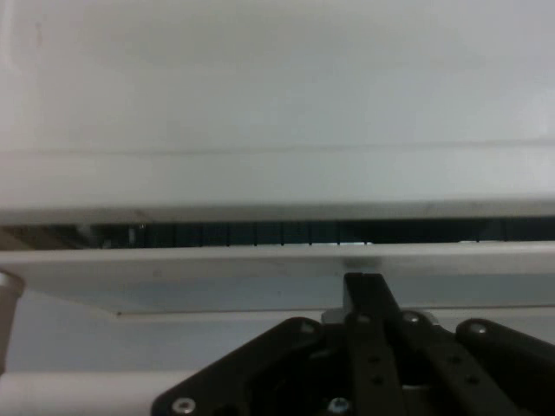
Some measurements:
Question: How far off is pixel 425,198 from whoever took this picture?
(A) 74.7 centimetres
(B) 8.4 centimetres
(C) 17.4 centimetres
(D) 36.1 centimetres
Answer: C

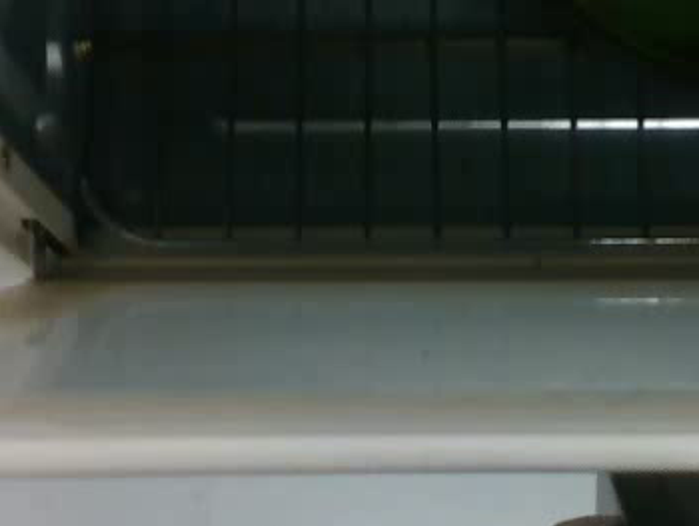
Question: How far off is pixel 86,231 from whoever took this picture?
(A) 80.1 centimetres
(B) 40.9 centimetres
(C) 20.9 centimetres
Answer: B

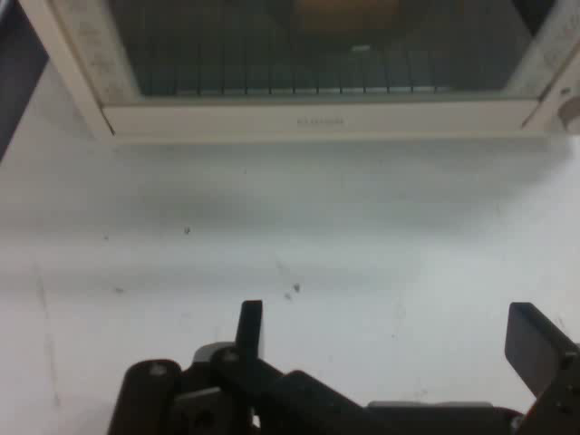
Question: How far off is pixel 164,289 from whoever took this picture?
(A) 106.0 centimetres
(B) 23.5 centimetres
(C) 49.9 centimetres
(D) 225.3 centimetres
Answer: C

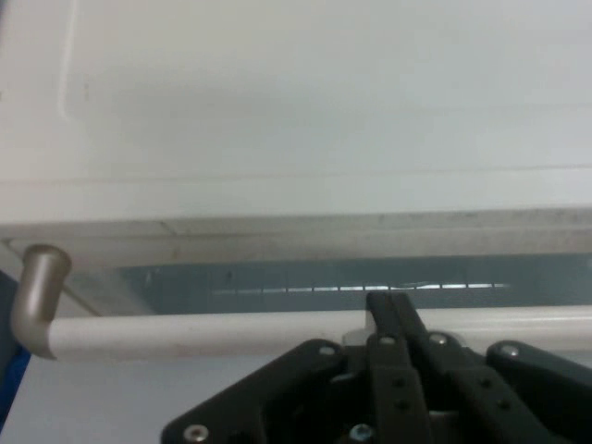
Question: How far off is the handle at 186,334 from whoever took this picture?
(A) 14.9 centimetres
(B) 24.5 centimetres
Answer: B

